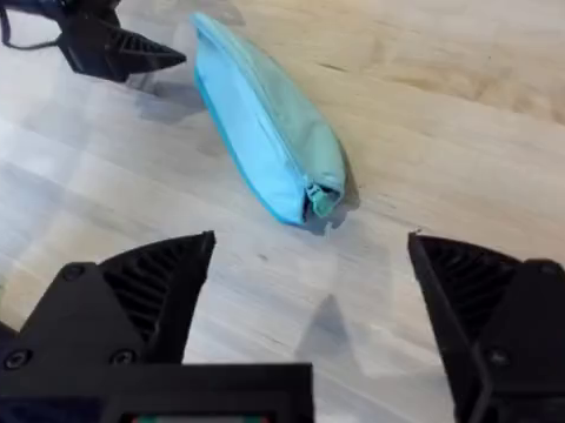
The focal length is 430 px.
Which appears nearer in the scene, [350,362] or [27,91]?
[350,362]

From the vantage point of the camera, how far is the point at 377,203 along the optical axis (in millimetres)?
394

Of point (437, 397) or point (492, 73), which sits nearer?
point (437, 397)

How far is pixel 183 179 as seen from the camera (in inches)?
17.99

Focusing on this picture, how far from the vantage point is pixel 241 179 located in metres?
0.44

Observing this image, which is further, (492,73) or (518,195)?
(492,73)

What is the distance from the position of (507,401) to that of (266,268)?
0.31 metres

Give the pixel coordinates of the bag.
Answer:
(267,118)

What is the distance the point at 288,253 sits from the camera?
40.2 cm

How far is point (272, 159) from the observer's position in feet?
1.17

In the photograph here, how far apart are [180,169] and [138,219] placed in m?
0.07

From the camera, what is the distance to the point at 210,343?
39.7 centimetres

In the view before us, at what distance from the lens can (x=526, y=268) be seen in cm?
13.3

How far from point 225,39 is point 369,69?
15.2cm

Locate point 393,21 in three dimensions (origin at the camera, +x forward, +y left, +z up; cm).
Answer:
(44.7, -11.8, 20.2)

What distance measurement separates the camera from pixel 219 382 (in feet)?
0.34

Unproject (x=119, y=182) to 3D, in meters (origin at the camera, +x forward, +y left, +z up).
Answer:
(0.477, 0.176, 0.031)
